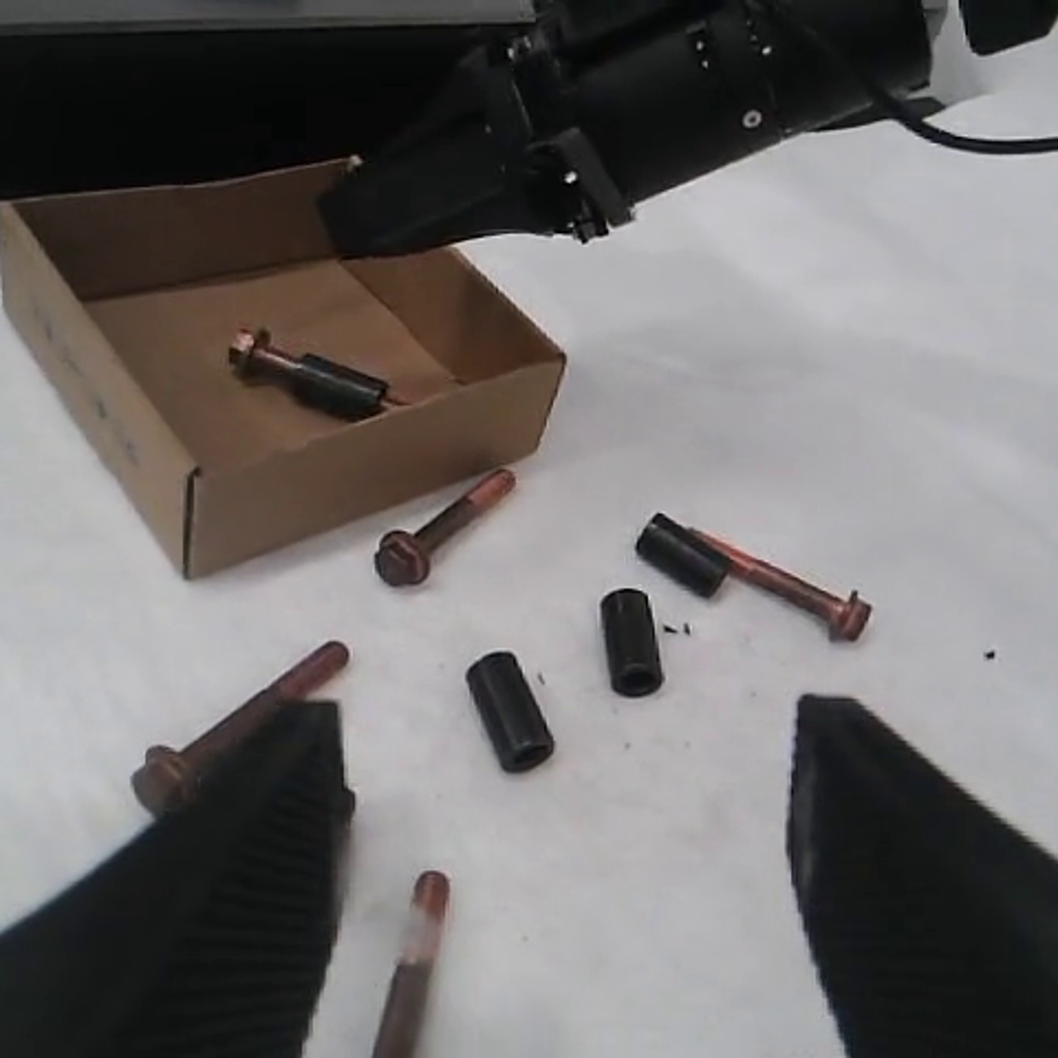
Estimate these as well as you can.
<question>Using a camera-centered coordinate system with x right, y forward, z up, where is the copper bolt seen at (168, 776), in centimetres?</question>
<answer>(-10.2, 28.8, -7.8)</answer>
